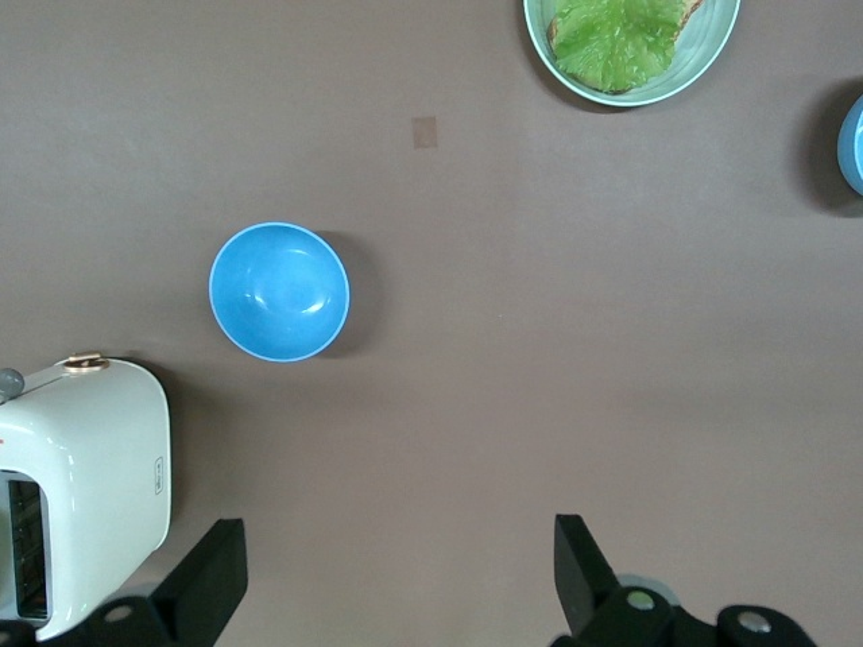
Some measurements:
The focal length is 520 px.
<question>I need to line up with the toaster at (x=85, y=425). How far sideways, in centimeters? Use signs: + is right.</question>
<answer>-29.5</answer>
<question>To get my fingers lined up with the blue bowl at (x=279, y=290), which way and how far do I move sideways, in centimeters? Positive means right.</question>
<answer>-15.3</answer>
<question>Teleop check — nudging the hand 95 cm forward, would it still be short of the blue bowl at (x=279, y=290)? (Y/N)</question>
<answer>N.</answer>
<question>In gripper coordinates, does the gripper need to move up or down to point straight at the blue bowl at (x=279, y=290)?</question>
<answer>up</answer>
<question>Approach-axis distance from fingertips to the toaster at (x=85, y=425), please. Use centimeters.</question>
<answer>28.3</answer>
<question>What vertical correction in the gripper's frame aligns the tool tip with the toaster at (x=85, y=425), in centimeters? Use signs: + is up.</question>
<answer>-4.6</answer>
